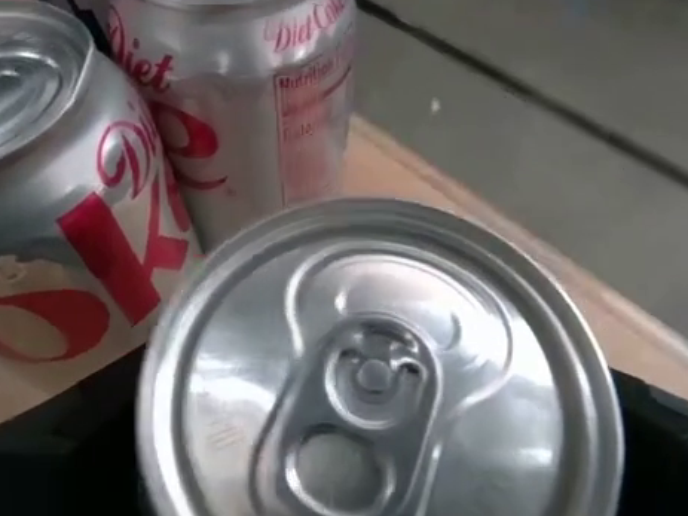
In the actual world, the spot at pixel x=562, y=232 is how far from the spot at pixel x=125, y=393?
I get 1.43 m.
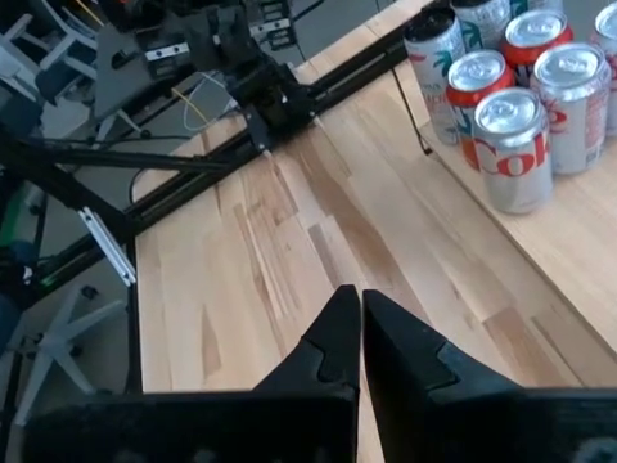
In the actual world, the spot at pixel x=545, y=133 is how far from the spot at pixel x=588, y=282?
I get 0.14 m.
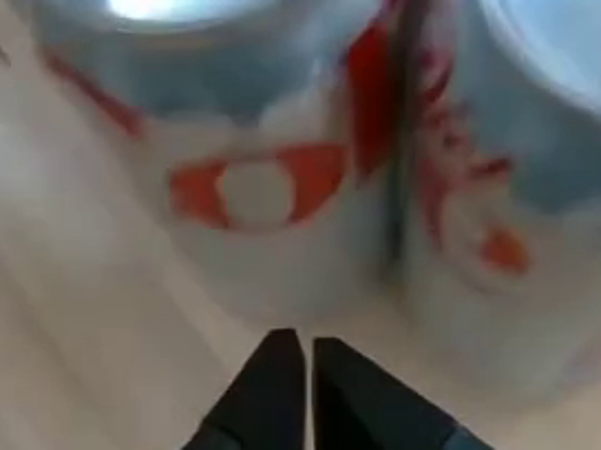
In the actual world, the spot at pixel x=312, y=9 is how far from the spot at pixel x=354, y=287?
I get 0.10 m.
